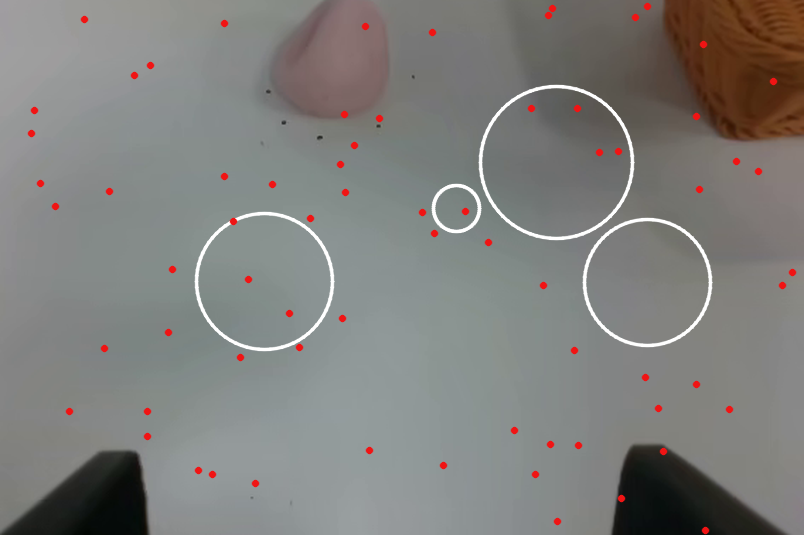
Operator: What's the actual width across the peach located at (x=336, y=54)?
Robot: 8.1 cm
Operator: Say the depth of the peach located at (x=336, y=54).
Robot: 43.1 cm
